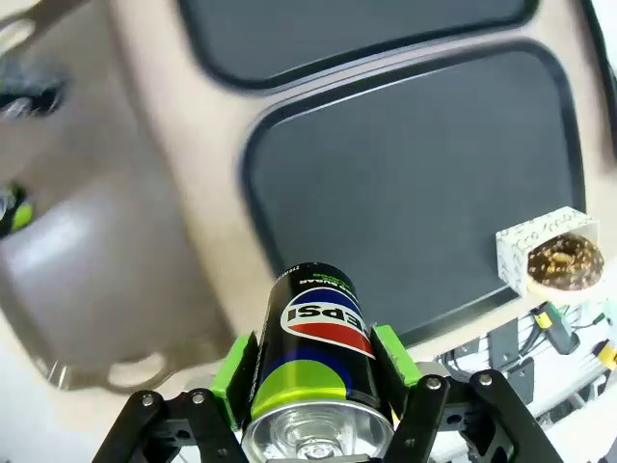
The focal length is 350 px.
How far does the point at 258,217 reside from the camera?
29.9 centimetres

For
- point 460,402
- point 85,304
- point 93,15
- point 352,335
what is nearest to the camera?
point 460,402

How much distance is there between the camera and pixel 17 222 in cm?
25.4

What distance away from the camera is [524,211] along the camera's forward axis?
31.3 cm

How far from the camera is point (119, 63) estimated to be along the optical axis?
0.809ft

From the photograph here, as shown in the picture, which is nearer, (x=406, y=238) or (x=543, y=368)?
(x=406, y=238)

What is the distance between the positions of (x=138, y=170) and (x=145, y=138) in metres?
0.029

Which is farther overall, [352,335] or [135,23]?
[135,23]

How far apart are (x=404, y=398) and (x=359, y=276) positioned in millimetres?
218

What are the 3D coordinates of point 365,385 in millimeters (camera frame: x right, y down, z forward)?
(20, 51, 112)

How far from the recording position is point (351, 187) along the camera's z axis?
0.296 m

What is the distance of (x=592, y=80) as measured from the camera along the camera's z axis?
0.877 feet

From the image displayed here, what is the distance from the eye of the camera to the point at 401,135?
28.3 cm

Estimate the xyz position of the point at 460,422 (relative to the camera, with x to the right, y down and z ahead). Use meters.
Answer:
(0.051, 0.063, 0.099)

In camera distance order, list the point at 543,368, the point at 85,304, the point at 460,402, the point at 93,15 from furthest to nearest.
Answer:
1. the point at 543,368
2. the point at 85,304
3. the point at 93,15
4. the point at 460,402

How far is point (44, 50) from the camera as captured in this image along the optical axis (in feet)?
0.759

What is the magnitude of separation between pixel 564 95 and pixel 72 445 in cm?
85.4

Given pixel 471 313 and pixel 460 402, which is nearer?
pixel 460 402

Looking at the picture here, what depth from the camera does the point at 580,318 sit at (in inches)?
21.75

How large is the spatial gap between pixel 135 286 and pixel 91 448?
37.8 centimetres

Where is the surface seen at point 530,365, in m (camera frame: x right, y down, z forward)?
(0.452, 0.263, 0.577)

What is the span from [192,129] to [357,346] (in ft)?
0.741

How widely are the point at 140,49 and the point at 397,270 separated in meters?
0.309
